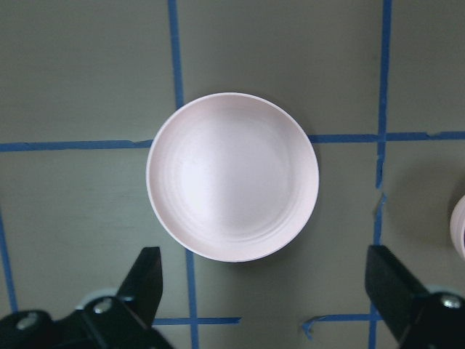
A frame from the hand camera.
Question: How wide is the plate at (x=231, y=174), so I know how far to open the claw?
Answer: Something like 19.6 centimetres.

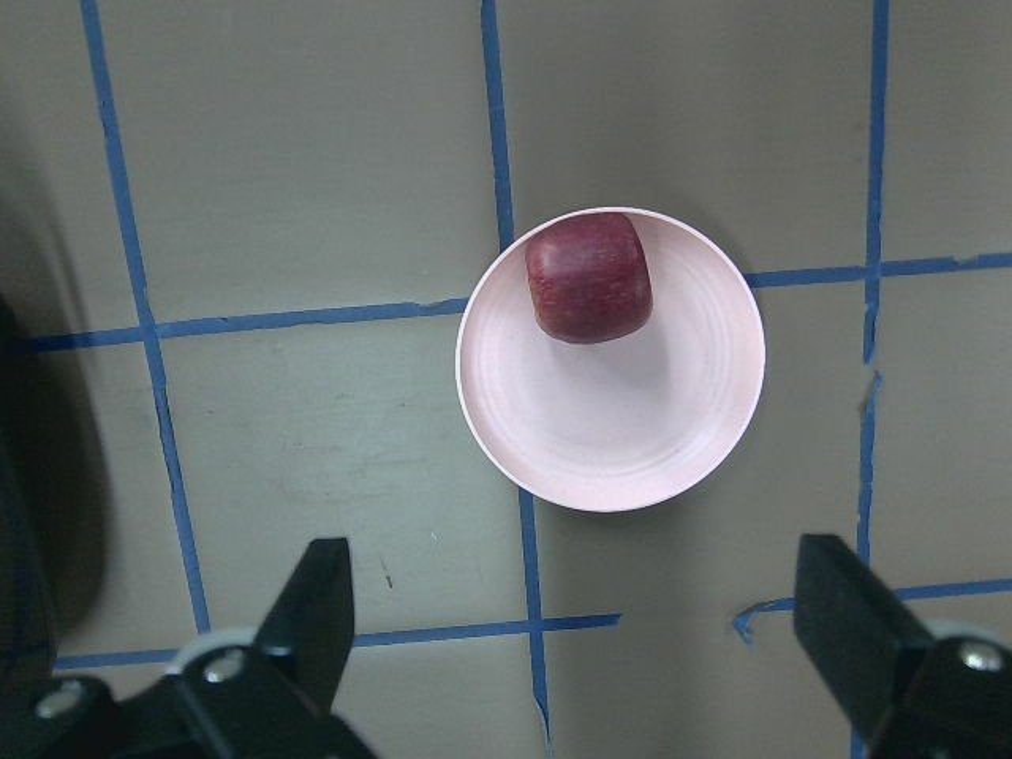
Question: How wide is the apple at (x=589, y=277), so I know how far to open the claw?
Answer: Something like 6.5 centimetres.

